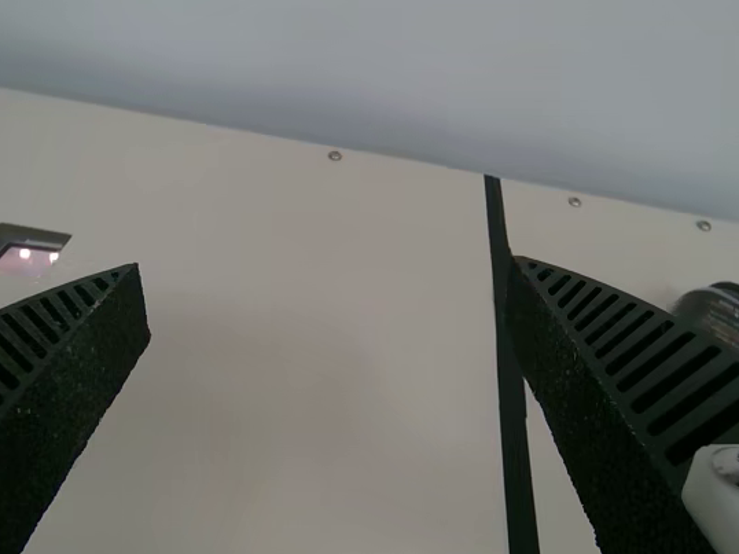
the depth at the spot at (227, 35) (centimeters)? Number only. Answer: 55.8
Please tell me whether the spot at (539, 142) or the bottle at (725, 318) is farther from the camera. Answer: spot at (539, 142)
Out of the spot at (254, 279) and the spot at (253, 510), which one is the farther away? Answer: spot at (254, 279)
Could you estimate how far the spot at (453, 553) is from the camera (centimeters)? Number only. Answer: 30.7
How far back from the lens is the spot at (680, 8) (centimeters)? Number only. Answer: 50.2
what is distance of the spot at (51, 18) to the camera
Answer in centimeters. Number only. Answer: 56.3
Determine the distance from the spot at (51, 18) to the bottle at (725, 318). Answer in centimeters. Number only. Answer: 68.7
